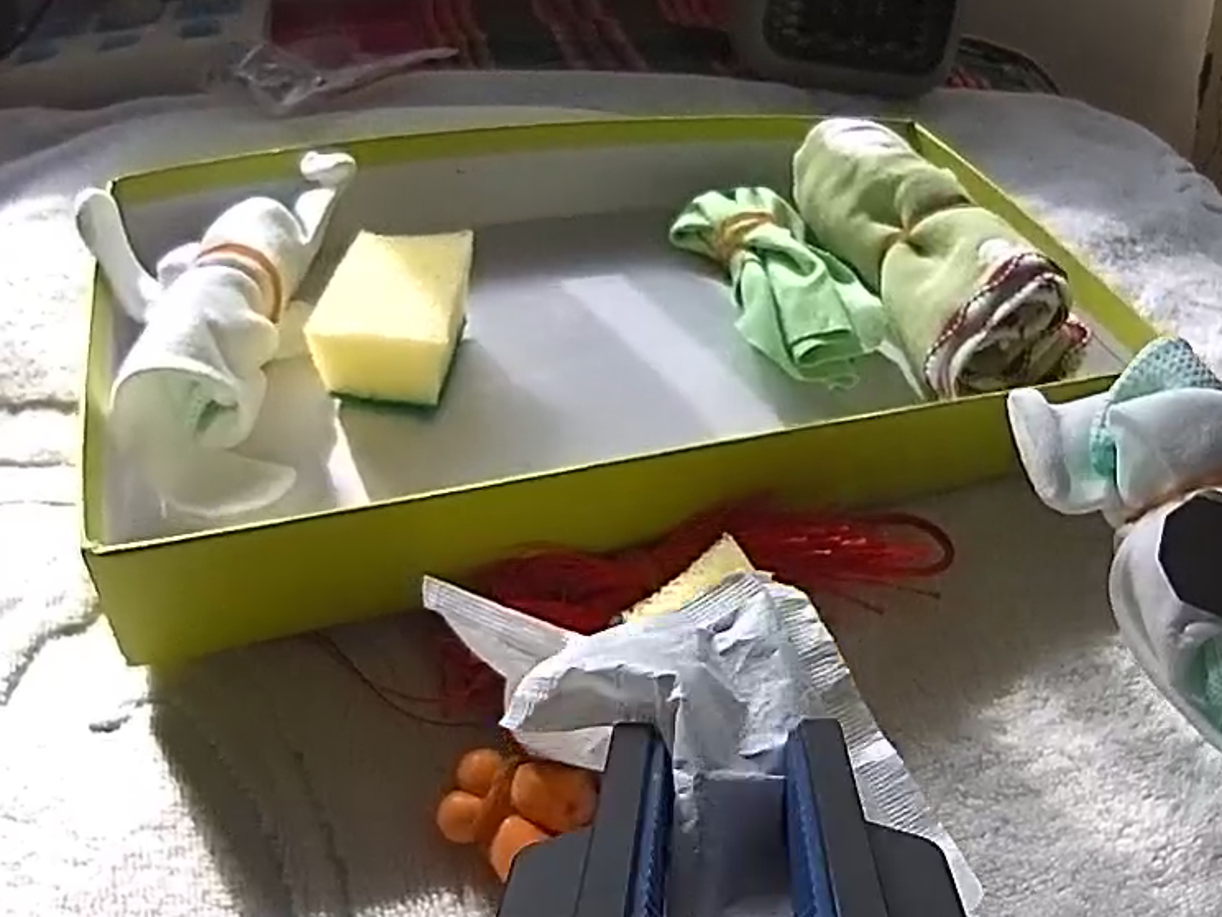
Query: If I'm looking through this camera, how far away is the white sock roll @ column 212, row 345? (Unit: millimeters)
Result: That's 197mm.
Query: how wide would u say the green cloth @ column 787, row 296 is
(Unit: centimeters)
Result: My estimate is 3.3cm.
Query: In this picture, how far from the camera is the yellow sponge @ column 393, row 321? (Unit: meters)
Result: It's about 0.218m away.
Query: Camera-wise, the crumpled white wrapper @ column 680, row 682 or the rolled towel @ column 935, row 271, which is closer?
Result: The crumpled white wrapper is nearer.
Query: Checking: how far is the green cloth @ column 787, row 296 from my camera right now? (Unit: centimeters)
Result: The green cloth @ column 787, row 296 sits about 27.5cm away.
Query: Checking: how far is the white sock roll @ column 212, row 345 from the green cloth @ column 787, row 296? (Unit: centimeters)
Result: That's roughly 15.1cm.
